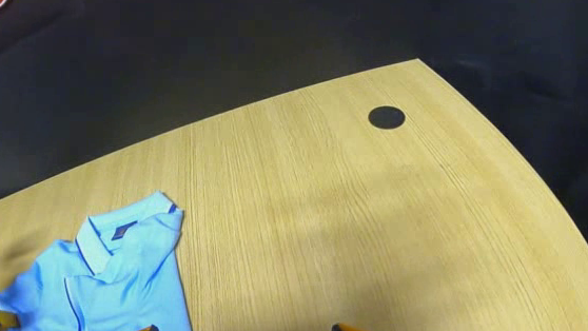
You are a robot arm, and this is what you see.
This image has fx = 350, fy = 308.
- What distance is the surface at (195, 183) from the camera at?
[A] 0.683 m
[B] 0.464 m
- [B] 0.464 m
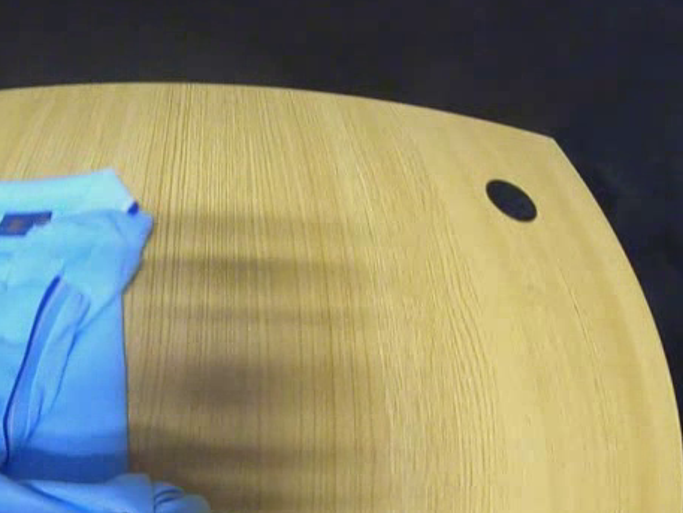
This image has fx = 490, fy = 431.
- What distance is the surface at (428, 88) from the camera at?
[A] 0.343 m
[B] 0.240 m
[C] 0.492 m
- [C] 0.492 m
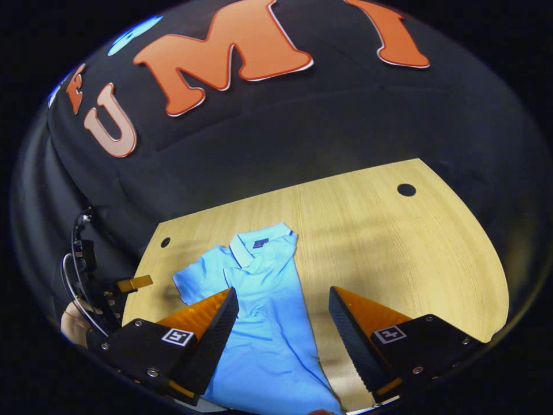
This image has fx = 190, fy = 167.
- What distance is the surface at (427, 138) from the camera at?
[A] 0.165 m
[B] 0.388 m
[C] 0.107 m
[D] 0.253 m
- [B] 0.388 m
